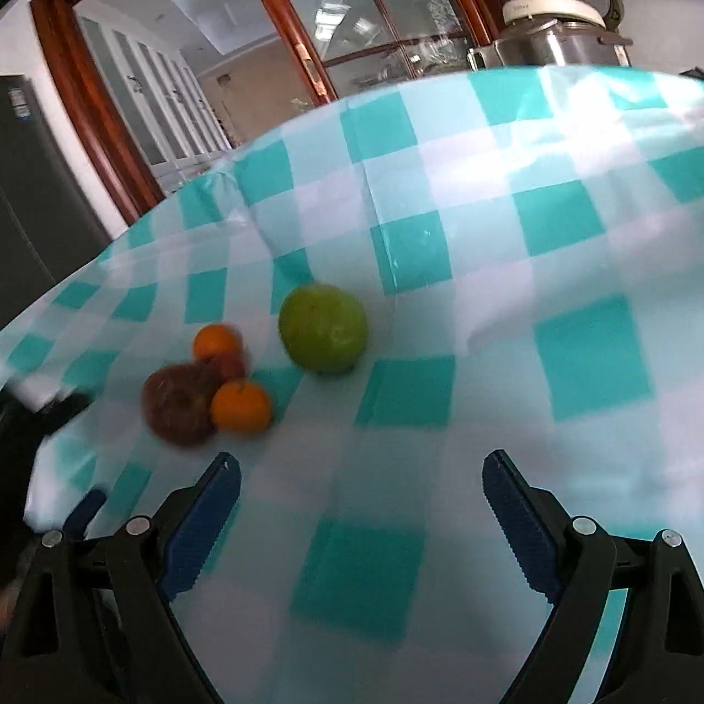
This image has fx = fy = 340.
Measured across, the green apple comes to 6.2 cm.
The scene depth at the checked tablecloth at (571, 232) is 17.8 cm.
Measured point to point, the green apple at (323, 329) and the checked tablecloth are 17.5 cm apart.
